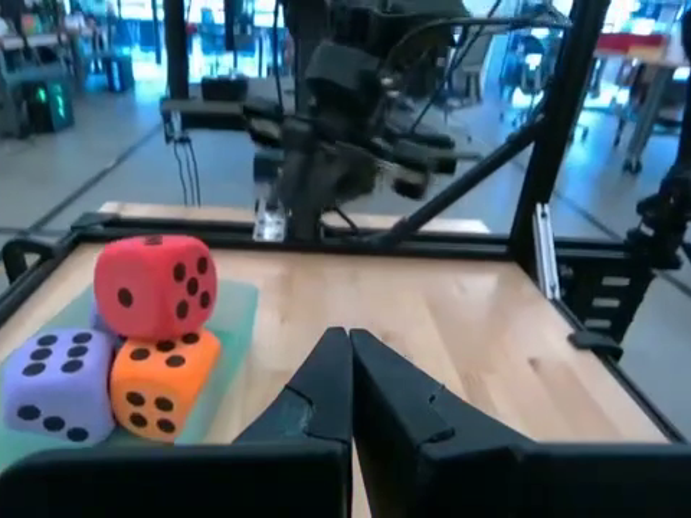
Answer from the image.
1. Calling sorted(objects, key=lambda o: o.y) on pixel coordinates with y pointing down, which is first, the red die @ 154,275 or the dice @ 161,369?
the red die
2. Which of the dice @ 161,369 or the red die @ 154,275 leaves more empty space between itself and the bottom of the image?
the red die
